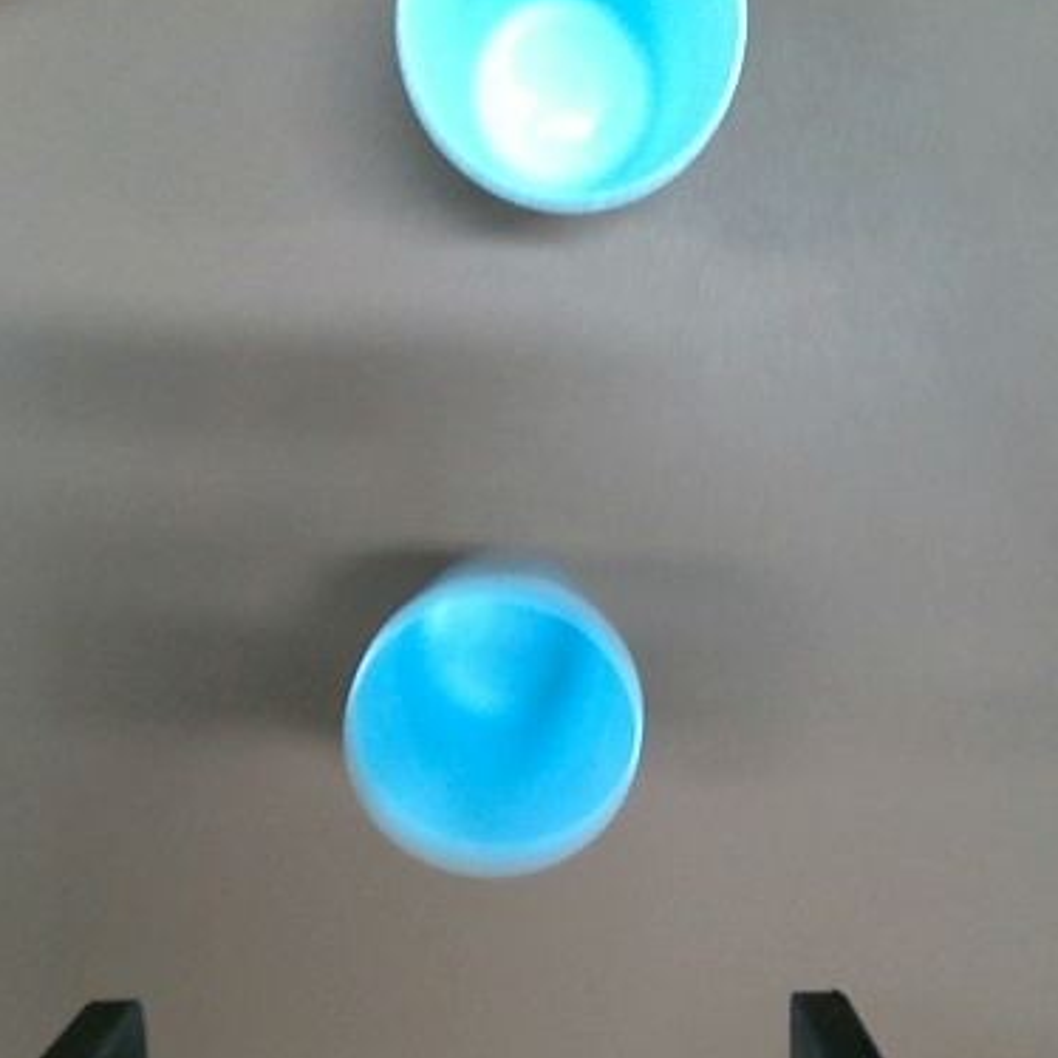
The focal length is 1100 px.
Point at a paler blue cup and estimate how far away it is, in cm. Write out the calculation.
Location: (572, 55)
Opposite edges: (403, 69), (739, 69)
Size in pixels = 739 - 403 = 336 px
True size: about 8.7 cm
Distance from the camera = focal length * true size / size in pixels = 1100 * 8.7 / 336 = 28.5 cm
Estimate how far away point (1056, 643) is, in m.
0.362
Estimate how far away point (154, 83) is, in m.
0.316
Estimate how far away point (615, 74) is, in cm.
31.2
